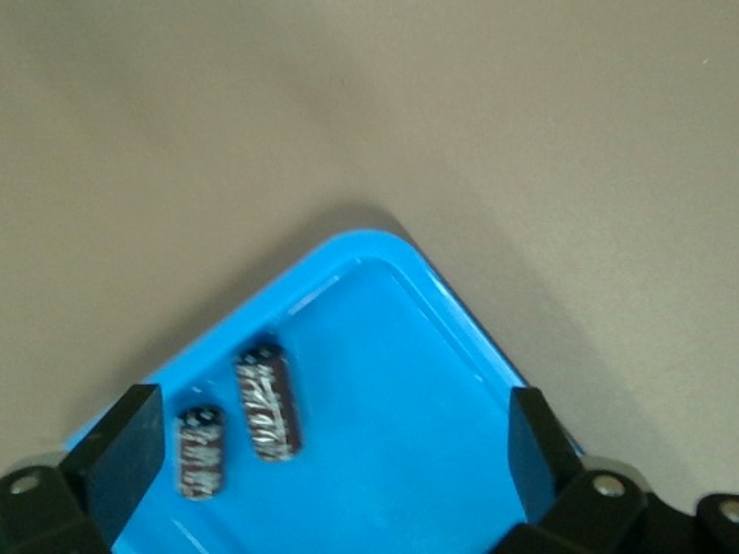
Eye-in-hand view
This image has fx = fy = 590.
- Find the true width of the dark brown cylindrical electrolytic capacitor at (265, 394). Roughly is fine. Say it as you would aloud.
- Three centimetres
- What is the true length of the dark brown cylindrical electrolytic capacitor at (265, 394), not its size in pixels? Roughly is fine. Say it as you would aloud.
- Seven centimetres
- Range to the dark brown cylindrical electrolytic capacitor at (265, 394)? Roughly is fine. Say it as you would aloud.
- Thirty-three centimetres
